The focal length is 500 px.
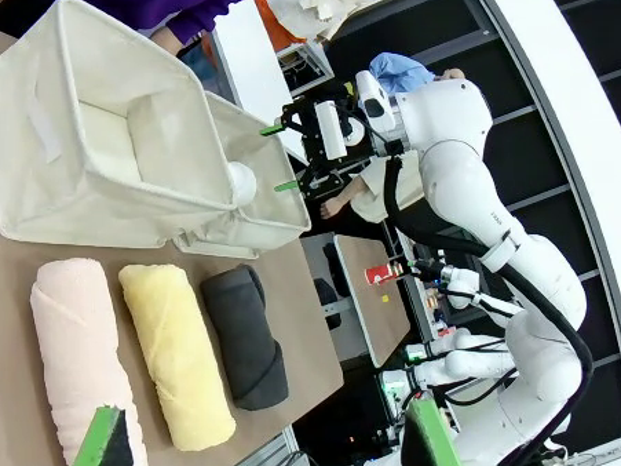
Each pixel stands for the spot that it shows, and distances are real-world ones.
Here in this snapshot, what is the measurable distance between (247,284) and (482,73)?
420.0cm

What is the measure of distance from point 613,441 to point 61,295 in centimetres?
461.6

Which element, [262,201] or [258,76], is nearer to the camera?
[262,201]

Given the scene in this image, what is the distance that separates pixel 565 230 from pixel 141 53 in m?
4.135

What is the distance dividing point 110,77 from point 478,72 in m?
4.290

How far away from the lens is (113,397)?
396 millimetres

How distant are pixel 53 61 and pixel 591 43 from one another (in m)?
4.522

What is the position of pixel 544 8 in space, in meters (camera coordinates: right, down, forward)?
(2.118, -2.019, 3.845)

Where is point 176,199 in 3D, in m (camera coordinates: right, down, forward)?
(-0.137, -0.036, 0.503)

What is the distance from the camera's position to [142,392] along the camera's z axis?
0.523 meters

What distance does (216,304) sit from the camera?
0.701 m

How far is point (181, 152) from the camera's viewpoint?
2.185 feet

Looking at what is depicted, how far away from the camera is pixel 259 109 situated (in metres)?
1.399

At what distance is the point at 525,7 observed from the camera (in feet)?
12.821

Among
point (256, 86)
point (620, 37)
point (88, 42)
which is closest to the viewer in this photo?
point (88, 42)

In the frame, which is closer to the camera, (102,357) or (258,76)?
(102,357)

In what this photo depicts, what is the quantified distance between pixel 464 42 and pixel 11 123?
4532 millimetres

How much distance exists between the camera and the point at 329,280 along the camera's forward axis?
2.229 m

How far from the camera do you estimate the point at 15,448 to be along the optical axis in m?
0.341

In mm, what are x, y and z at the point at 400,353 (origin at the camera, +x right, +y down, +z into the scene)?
(421, 550, 2245)

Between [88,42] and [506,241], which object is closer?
[88,42]

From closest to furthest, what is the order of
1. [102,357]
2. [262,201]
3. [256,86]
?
[102,357], [262,201], [256,86]

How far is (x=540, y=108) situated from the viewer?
3988mm
